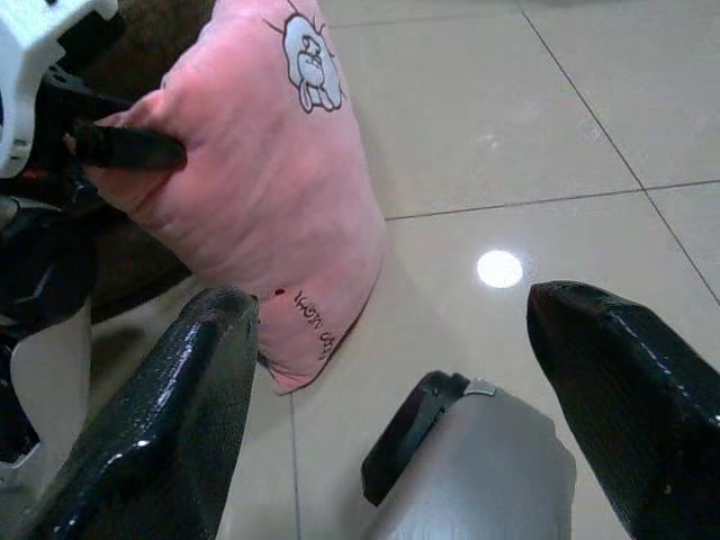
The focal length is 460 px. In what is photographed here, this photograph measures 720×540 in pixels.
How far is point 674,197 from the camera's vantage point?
664mm

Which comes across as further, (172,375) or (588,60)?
(588,60)

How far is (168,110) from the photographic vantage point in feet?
0.94

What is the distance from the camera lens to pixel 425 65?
0.83 metres

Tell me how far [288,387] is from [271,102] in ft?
1.02

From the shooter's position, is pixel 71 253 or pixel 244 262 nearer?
pixel 71 253

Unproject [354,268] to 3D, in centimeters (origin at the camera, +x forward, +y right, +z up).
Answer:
(49.9, -0.5, -0.2)

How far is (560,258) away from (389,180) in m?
0.26

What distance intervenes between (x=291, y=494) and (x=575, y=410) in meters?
0.45

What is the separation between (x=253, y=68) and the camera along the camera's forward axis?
12.70 inches

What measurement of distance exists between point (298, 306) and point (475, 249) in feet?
0.93

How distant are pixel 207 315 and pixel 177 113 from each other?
0.26 meters

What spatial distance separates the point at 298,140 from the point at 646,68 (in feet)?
2.52

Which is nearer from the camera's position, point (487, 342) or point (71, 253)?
point (71, 253)

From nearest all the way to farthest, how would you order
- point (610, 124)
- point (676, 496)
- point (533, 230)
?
1. point (676, 496)
2. point (533, 230)
3. point (610, 124)

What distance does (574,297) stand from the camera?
0.281ft

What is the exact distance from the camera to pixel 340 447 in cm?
48.8

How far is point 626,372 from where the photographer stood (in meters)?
0.07

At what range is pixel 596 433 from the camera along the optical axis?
3.00 inches

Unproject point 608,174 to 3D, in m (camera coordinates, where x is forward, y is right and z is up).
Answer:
(0.689, 0.377, 0.140)

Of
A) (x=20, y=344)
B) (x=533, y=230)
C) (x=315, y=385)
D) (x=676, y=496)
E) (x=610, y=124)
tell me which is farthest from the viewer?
(x=610, y=124)

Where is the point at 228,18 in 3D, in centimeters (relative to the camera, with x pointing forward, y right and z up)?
(31.7, -9.1, 17.4)

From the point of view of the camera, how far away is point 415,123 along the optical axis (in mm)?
750
